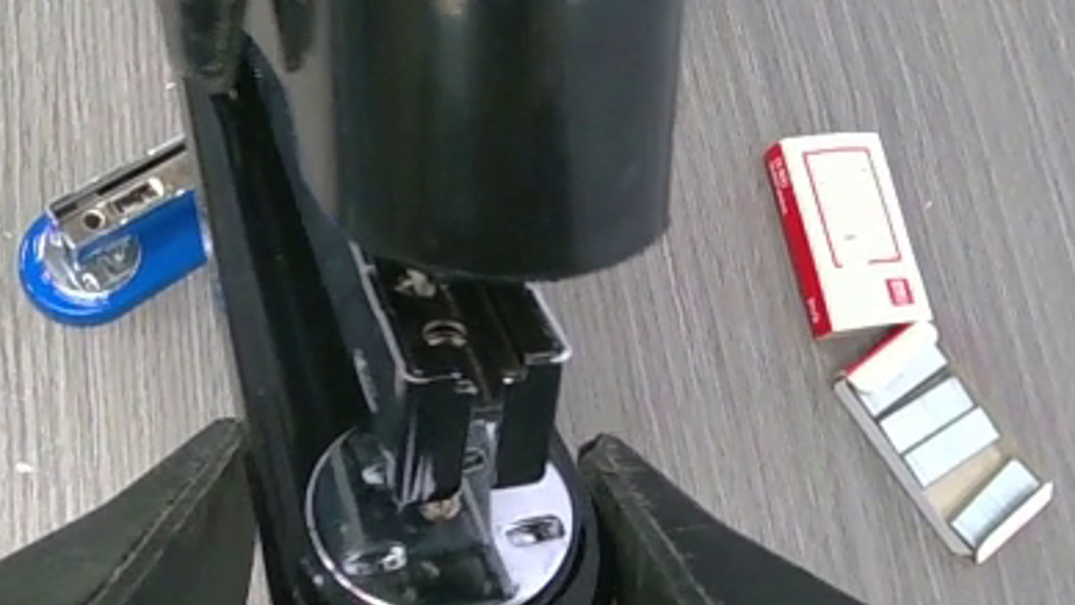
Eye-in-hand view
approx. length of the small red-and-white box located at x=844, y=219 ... 0.069 metres
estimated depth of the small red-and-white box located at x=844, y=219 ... 0.361 metres
